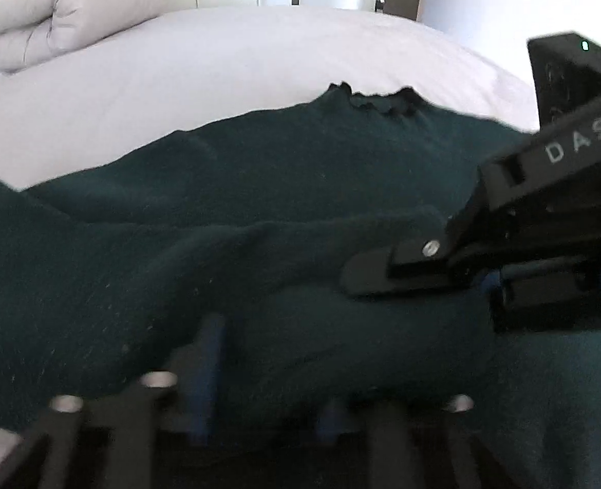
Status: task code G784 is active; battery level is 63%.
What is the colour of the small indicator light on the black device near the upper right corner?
Green.
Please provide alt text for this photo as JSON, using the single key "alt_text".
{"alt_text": "A wrist-camera view of black robotic grippers over a dark green garment spread on a pale, padded surface."}
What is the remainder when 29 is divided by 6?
The remainder is 5.
Please report the distance between the lens and the white bed @ (208,53). Give it in cm. Digits only.
44.2
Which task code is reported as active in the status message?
The active task code is G784.
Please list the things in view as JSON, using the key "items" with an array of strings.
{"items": ["dark green fabric garment", "white bed or padded surface", "black robotic gripper at the right", "black gripper fingers at the bottom edge", "pale bunched fabric or cushion at the upper left"]}
Which is the more distant of the spot at (445,18) and the spot at (370,24)?
spot at (445,18)
